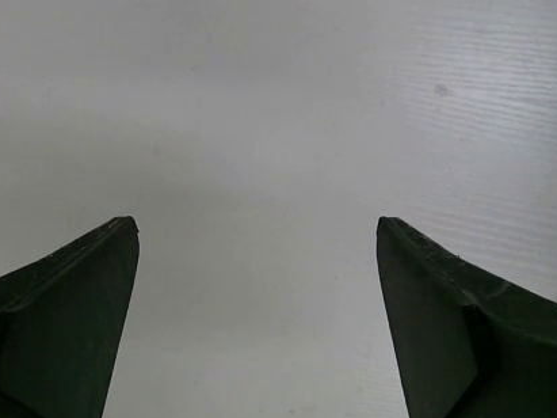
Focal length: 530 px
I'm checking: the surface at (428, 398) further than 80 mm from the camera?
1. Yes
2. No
1
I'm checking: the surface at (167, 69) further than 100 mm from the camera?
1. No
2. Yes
2
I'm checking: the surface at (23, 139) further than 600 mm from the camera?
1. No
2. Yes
1
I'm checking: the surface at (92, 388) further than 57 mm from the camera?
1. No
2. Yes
2
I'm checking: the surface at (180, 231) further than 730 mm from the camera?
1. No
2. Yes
1
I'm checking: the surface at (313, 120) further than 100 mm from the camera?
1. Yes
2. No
1
